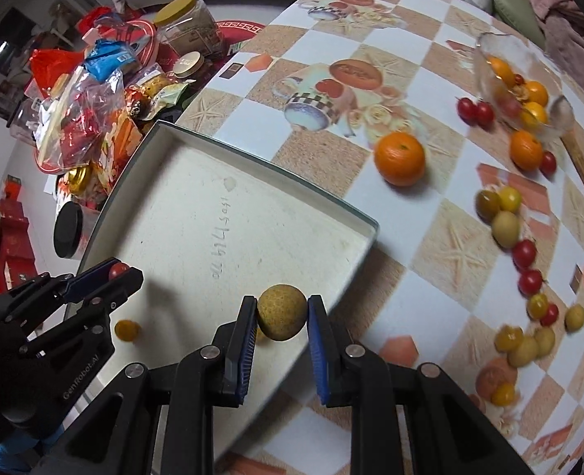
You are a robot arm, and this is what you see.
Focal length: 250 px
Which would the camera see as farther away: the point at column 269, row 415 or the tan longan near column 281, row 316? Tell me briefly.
The point at column 269, row 415 is deeper.
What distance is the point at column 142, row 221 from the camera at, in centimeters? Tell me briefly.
Close to 21.2 centimetres.
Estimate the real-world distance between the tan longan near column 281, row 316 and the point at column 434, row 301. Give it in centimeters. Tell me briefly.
12.0 centimetres
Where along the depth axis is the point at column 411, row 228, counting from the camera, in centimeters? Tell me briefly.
It's roughly 17.1 centimetres from the lens.
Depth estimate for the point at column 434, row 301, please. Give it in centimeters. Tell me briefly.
15.8 centimetres, roughly.
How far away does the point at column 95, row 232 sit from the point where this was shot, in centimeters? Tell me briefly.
It's about 18.7 centimetres away.
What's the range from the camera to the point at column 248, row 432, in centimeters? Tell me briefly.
Looks like 16.5 centimetres.
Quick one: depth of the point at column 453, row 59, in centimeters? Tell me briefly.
That's 18.3 centimetres.
